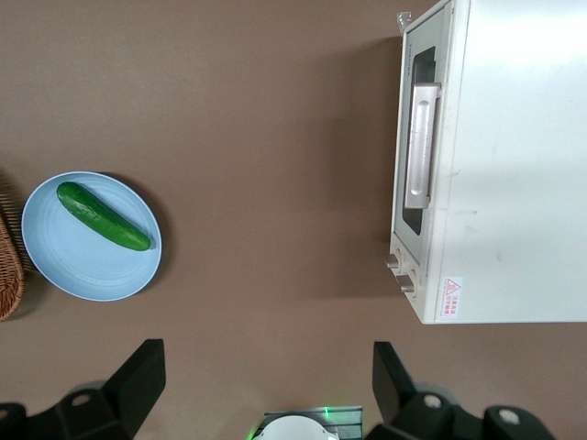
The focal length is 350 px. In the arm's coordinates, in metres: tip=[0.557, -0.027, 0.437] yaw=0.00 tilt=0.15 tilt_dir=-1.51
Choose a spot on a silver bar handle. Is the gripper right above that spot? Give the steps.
Silver bar handle: pixel (426, 92)
Going straight down, the gripper lands at: (289, 179)
Gap right in the image ≈ 0.147 m
Gap up in the image ≈ 0.119 m
Image right, in the arm's axes = (cos(yaw), sin(yaw)) = (cos(0.00), sin(0.00)) = (1.000, 0.000)
Image up, in the arm's axes = (-sin(yaw), cos(yaw)) = (0.000, 1.000)
Move = gap right × image right + gap up × image up = 0.147 × (1.000, 0.000) + 0.119 × (0.000, 1.000) = (0.147, 0.119) m
Target = tip + move = (0.557, -0.027) + (0.147, 0.119) = (0.704, 0.092) m
Distance to move = √(0.147² + 0.119²) = 0.189 m
Lined up (within 0.02 m)? 0.189 ≥ 0.02, so no
